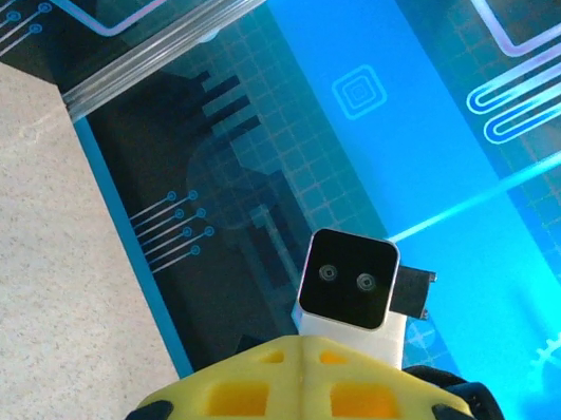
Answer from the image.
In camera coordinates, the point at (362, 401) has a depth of 7 cm.
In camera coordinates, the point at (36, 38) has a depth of 65 cm.
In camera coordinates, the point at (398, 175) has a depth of 66 cm.
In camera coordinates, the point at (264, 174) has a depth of 72 cm.
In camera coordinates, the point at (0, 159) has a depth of 56 cm.
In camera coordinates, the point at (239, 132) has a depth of 74 cm.
